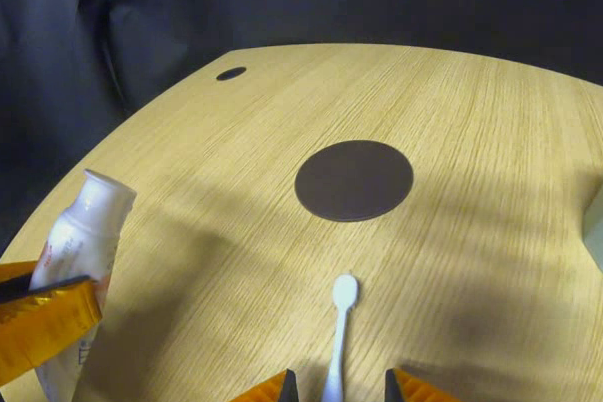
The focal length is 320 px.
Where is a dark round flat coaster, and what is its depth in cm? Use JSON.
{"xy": [352, 180], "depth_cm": 24.2}
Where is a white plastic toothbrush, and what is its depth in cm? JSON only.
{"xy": [331, 381], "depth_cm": 15.2}
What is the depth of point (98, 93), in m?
0.478
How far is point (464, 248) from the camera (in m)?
0.190
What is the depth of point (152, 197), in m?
0.278
